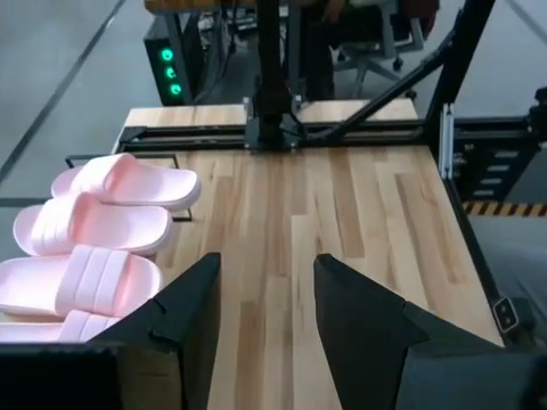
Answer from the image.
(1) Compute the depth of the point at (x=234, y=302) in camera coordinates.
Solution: 0.63 m
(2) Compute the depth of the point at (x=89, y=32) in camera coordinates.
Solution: 3.30 m
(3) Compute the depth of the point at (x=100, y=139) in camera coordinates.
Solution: 2.28 m
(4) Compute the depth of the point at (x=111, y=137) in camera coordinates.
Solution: 2.28 m
